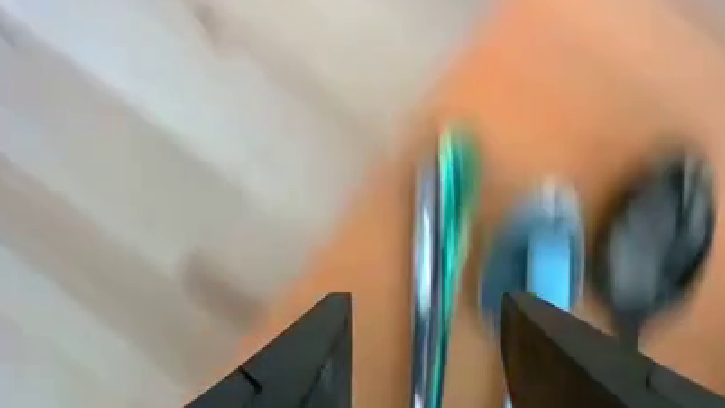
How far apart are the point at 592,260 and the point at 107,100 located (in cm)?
19.6

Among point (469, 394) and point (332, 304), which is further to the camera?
point (469, 394)

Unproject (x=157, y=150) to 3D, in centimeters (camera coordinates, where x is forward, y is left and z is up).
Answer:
(22.6, 7.7, 2.0)

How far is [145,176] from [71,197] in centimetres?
2.8

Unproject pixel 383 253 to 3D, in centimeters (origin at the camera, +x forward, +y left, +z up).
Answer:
(22.6, -0.8, -1.9)

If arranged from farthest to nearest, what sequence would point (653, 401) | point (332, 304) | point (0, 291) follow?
point (0, 291) → point (332, 304) → point (653, 401)

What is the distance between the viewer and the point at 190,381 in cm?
21.8

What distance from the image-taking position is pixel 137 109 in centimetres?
22.7

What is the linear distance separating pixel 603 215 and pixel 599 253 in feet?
0.056

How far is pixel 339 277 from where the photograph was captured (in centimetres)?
22.5

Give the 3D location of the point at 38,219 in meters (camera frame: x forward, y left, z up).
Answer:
(0.222, 0.120, -0.006)

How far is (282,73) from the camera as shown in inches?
9.08

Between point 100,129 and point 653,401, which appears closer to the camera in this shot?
point 653,401

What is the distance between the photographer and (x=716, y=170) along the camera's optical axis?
236mm

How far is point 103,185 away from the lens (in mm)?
224

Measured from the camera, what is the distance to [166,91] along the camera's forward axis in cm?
22.8

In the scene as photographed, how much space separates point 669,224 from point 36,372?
23.9 cm

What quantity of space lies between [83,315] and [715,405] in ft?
0.694

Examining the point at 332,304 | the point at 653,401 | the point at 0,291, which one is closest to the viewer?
the point at 653,401

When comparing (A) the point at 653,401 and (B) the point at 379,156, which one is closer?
(A) the point at 653,401

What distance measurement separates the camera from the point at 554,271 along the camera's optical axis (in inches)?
8.56

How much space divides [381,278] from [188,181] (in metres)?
0.082

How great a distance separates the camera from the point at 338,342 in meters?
0.085
